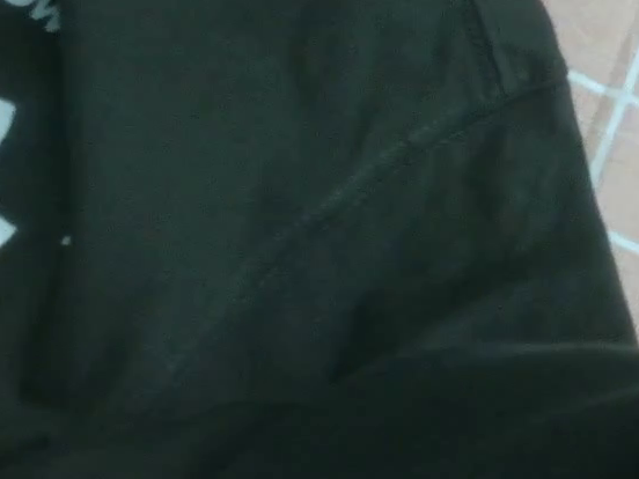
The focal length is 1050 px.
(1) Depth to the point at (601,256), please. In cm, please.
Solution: around 26.9 centimetres
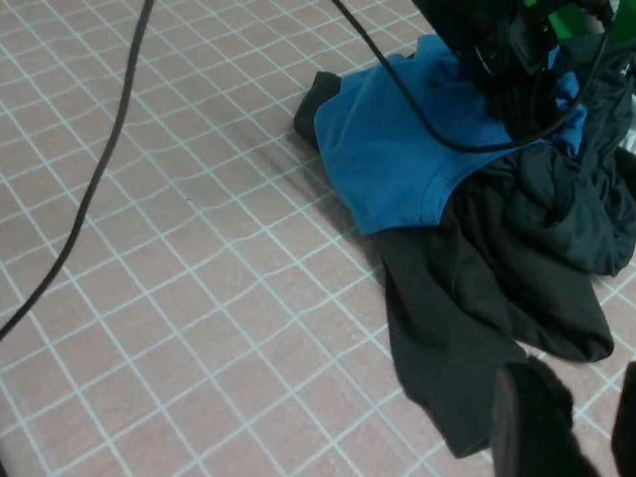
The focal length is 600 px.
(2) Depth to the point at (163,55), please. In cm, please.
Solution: around 70.0 centimetres
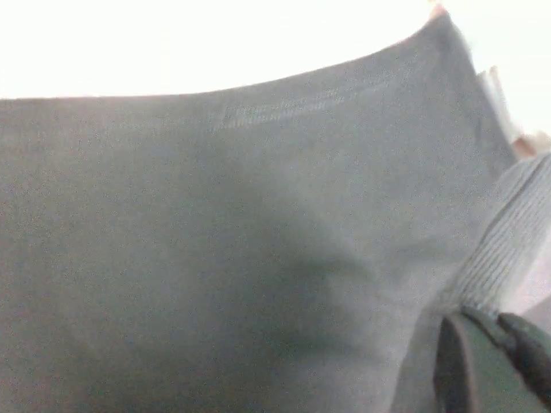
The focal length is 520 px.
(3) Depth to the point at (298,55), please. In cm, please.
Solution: around 31.7 centimetres
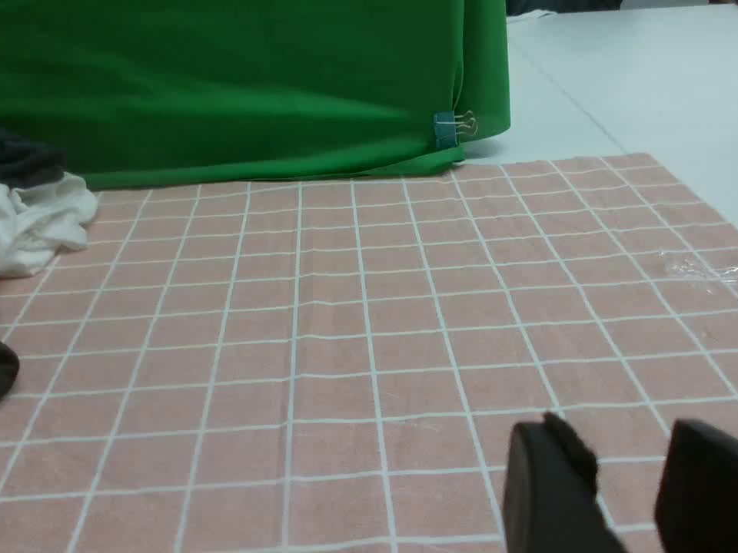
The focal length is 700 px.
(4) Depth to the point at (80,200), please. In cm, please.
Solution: around 54.1 centimetres
